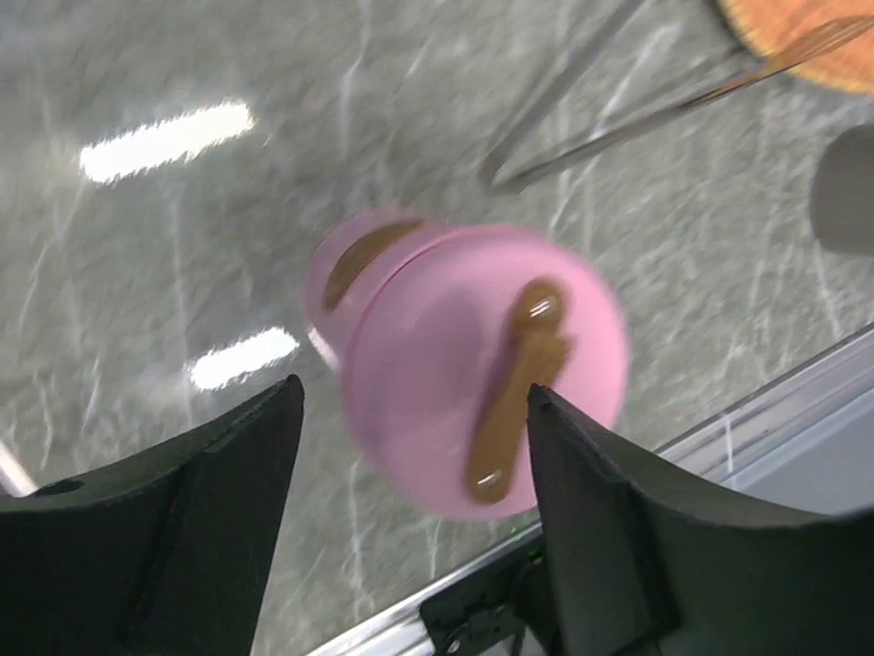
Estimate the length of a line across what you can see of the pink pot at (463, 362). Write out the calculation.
True span ≈ 9.5 cm
Opposite edges: (358, 444), (553, 246)
Span in pixels = sqrt((553 - 358)^2 + (444 - 246)^2) = 278 px
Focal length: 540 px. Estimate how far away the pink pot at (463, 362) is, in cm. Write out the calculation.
Depth = focal length * true span / span in pixels = 540 * 9.5 / 278 = 18.5 cm
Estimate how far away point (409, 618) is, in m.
0.41
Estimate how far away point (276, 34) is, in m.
0.27
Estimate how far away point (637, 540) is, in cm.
6.8
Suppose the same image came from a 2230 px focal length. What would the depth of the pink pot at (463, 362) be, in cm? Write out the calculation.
Depth = focal length * true span / span in pixels = 2230 * 9.5 / 278 = 76.2 cm
